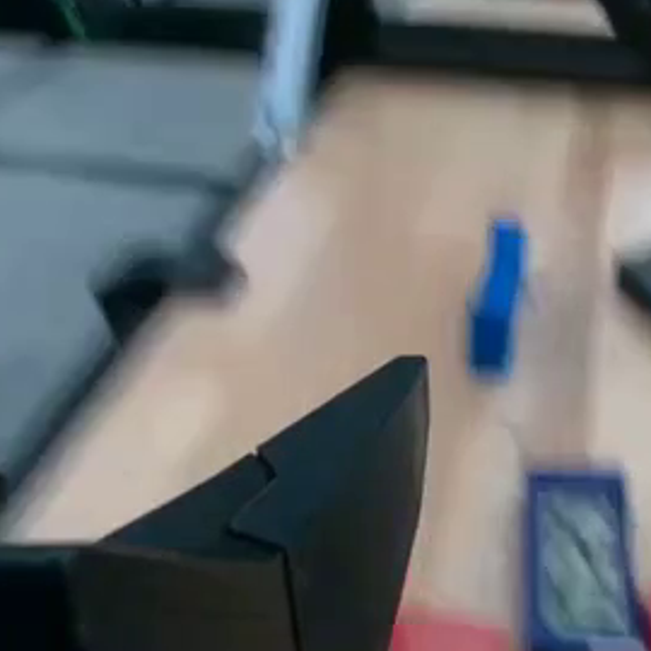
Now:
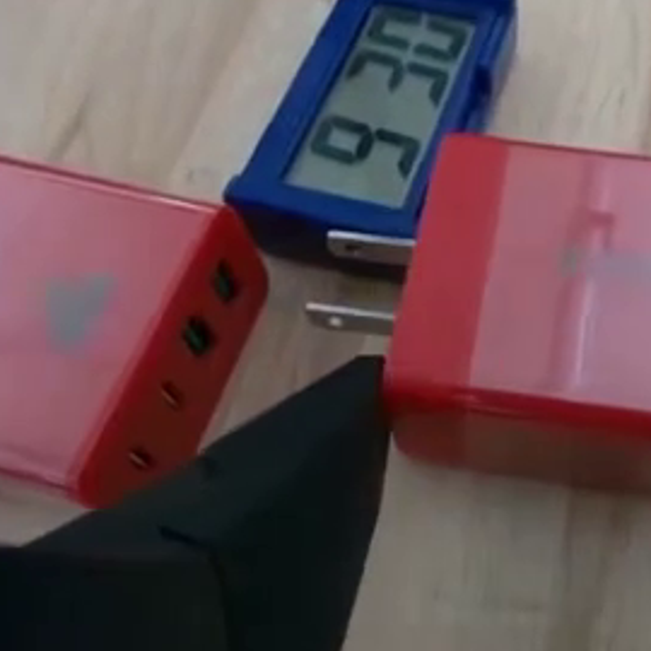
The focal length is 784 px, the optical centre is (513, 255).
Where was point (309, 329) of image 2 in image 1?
out of view
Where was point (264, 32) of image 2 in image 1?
[465, 490]
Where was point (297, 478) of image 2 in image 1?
on the gripper
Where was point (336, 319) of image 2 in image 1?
out of view
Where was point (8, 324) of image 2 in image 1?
out of view
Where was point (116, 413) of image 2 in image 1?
out of view
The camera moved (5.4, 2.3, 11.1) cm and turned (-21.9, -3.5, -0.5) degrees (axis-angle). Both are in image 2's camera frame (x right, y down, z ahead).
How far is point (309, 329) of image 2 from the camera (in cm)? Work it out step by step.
Same point in image 1: out of view, so can't triangulate
Depth ≈ 13.2 cm
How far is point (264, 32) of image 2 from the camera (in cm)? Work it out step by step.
Same point in image 1: (465, 490)
Lens distortion: small
Without the rotation = (465, 490) rotated by (21.9, 3.5, 0.5) degrees = (514, 183)
Disparity in x = 514 − 264 = 250 px
Pixels from centre = 514 − 513 = 1 px
Depth = (focal length × move right − pixels from centre × move ahead) / disparity = (784 × 5.4 − 1 × 11.1) / 250 = (4233.6 − 11.1) / 250 = 4222.5 / 250 = 16.9 cm
